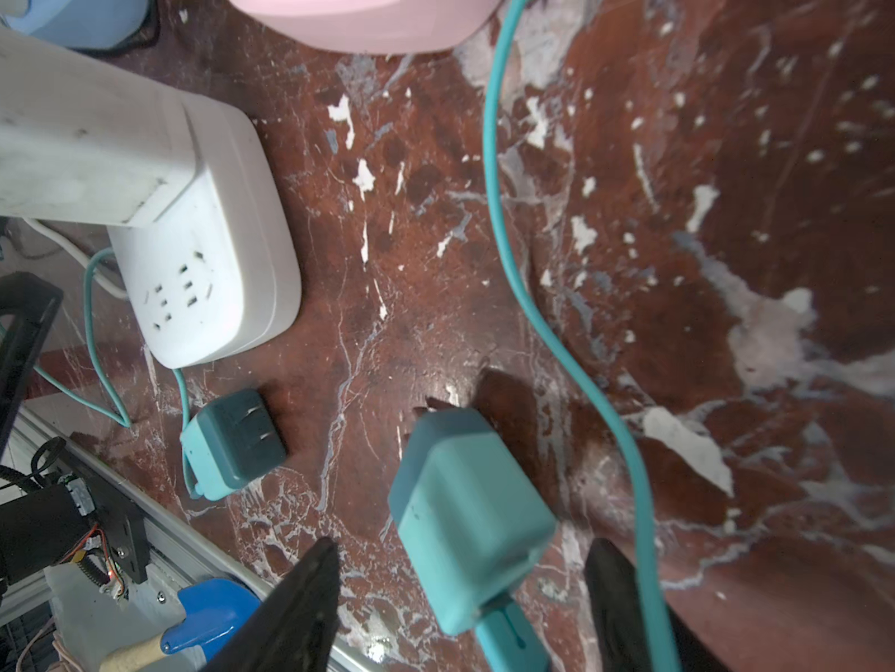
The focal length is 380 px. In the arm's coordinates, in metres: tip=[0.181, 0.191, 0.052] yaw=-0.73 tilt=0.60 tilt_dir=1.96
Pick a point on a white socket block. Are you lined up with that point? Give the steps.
White socket block: at (214, 292)
Going straight down, the gripper lands at: (458, 548)
Error right in the picture: about -0.115 m
Error up in the picture: about 0.054 m
Picture right, in the arm's axes = (cos(yaw), sin(yaw)) = (cos(-0.73), sin(-0.73)) = (0.745, -0.667)
Picture up, in the arm's axes = (-sin(yaw), cos(yaw)) = (0.667, 0.745)
Move = error right * picture right + error up * picture up = -0.115 * (0.745, -0.667) + 0.054 * (0.667, 0.745) = (-0.050, 0.117) m
New position = tip + move = (0.181, 0.191) + (-0.050, 0.117) = (0.131, 0.308) m
Distance to move = sqrt((-0.050)^2 + 0.117^2) = 0.127 m
Lined up (within 0.02 m)? 0.127 >= 0.02, so no
